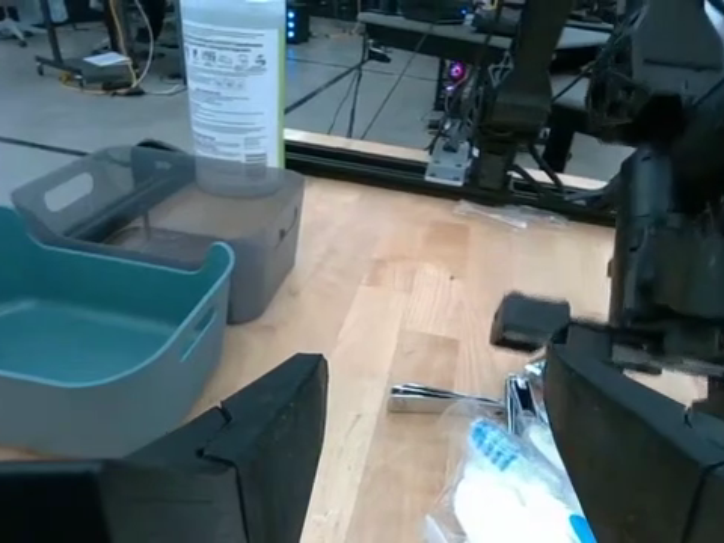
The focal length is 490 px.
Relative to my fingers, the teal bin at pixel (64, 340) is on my left.
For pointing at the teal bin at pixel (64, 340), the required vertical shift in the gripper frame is down.
